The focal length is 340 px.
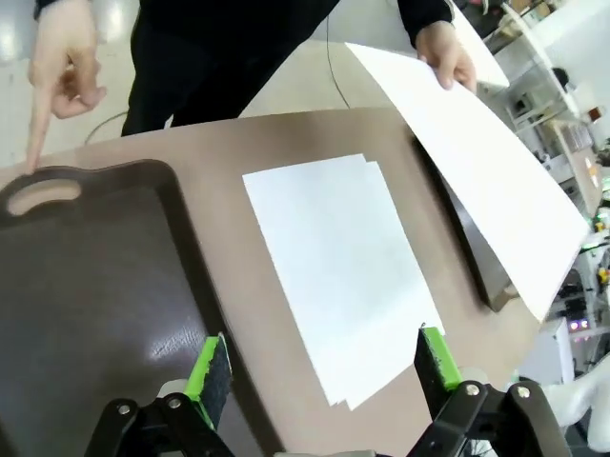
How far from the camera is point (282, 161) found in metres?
0.445

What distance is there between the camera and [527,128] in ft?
10.823

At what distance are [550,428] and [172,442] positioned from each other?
0.110 meters

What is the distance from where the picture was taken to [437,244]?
568 millimetres

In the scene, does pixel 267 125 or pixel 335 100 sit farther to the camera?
pixel 335 100

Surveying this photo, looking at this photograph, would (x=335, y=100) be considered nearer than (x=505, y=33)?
Yes

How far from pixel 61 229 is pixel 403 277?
45.2cm

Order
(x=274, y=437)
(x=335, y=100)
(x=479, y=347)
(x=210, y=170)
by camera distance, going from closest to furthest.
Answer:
(x=274, y=437) → (x=210, y=170) → (x=479, y=347) → (x=335, y=100)

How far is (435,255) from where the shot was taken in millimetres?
556

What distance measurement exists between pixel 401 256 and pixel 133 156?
39.4cm

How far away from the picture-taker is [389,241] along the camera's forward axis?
19.91 inches

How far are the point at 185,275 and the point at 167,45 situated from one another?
385 mm

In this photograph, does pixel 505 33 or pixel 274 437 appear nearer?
pixel 274 437

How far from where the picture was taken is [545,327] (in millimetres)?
1851

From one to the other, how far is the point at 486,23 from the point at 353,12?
168.8 cm

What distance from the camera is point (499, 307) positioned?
0.575 m

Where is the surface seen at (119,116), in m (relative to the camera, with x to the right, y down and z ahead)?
(-0.751, -0.508, 1.156)

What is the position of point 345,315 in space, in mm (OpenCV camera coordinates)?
(46, 91, 431)

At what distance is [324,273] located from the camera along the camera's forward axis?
43.1 cm

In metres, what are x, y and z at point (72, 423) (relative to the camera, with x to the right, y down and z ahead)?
(-0.222, 0.168, 0.238)

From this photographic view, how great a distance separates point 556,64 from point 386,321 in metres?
4.160

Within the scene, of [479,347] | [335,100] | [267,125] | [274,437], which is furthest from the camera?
[335,100]

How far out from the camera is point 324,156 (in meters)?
0.485
